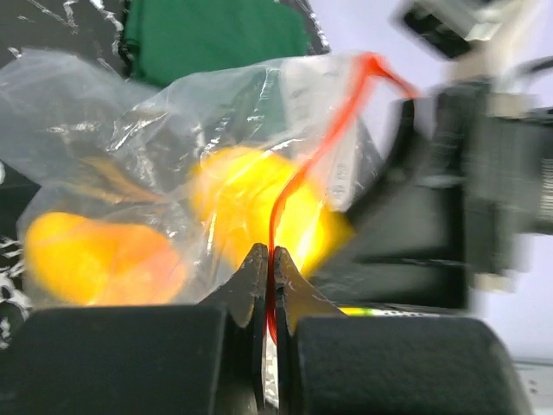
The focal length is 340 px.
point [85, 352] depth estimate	0.033 m
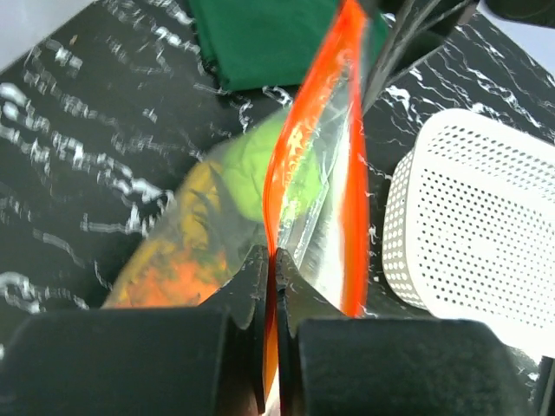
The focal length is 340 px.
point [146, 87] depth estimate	0.367 m
